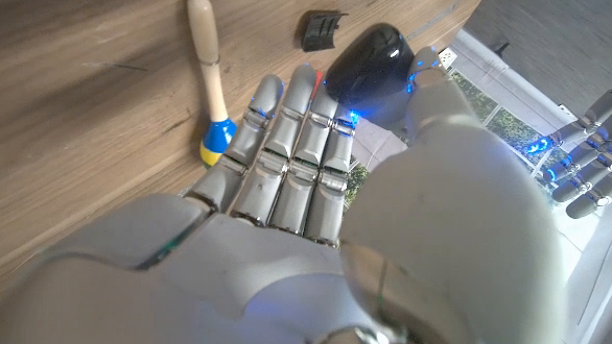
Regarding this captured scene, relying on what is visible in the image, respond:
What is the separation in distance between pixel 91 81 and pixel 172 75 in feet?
0.17

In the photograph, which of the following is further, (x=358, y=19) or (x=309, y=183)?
(x=358, y=19)

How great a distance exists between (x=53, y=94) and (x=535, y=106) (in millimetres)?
1168

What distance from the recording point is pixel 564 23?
4.385ft

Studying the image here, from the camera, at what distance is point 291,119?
0.384 ft

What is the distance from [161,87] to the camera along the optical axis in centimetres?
20.7

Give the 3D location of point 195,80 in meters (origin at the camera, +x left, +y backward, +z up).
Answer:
(0.101, -0.225, 0.078)

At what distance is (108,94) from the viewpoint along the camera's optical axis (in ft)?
0.60

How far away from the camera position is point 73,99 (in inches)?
6.78

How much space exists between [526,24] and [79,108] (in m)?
2.26

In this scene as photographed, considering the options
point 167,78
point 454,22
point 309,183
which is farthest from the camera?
point 454,22

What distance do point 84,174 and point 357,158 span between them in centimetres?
57.8

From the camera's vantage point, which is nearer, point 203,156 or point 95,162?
point 95,162

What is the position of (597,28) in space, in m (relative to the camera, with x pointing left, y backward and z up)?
(-1.685, -1.246, 0.765)

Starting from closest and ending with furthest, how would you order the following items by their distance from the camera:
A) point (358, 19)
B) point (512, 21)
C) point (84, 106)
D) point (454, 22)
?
point (84, 106) < point (358, 19) < point (454, 22) < point (512, 21)

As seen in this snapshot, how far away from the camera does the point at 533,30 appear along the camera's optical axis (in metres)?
1.46

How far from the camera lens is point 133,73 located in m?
0.18

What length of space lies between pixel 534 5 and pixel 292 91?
2169 mm

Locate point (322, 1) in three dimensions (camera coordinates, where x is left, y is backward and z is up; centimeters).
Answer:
(-1.9, -25.5, 17.2)

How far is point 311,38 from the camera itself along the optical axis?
0.28m

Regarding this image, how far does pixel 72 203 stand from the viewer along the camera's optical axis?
0.770 ft

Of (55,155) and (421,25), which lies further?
(421,25)

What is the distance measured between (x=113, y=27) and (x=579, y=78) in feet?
7.58
